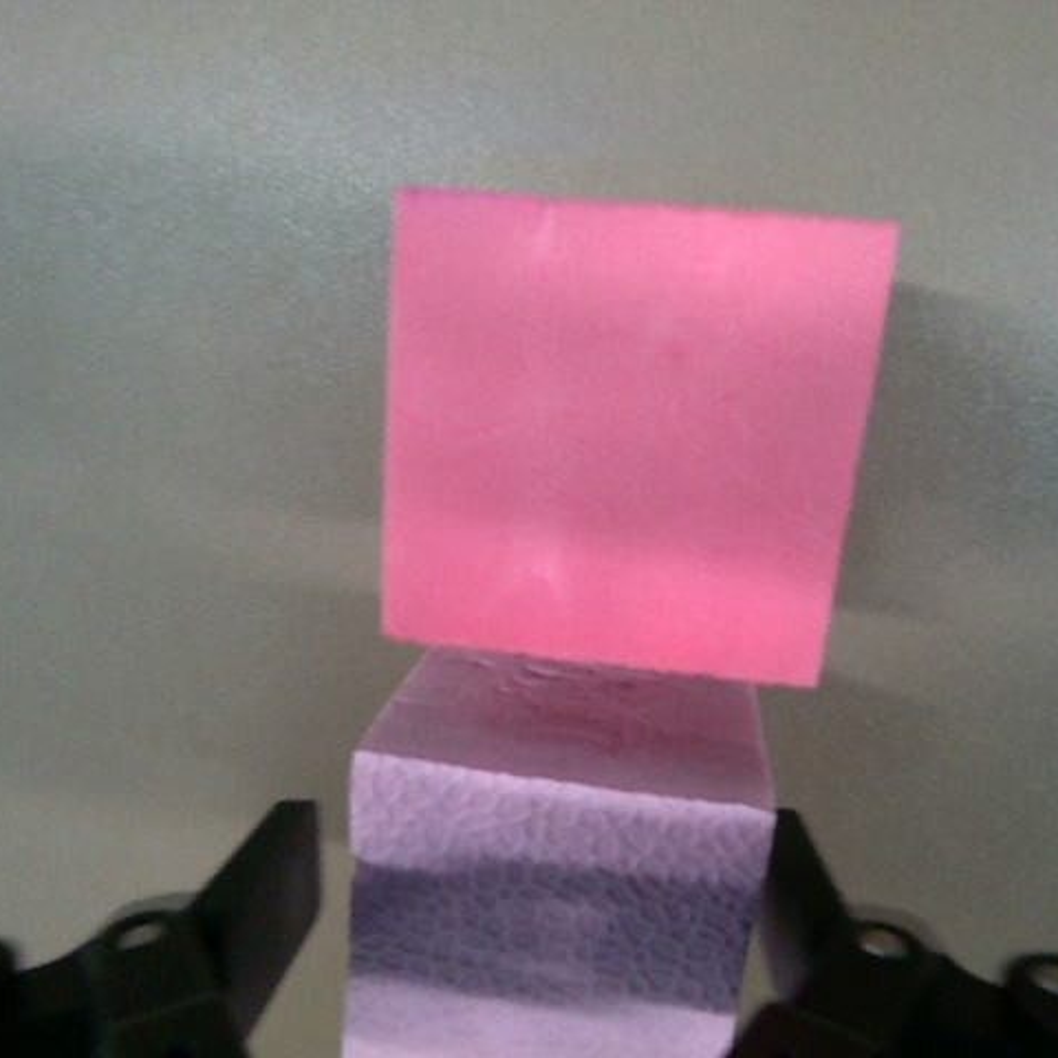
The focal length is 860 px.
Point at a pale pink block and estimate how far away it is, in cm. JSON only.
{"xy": [631, 386], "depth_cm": 10.6}
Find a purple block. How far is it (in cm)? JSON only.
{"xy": [563, 825], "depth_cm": 11.9}
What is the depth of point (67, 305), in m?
0.173
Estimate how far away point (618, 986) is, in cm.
12.5
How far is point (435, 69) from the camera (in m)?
0.154
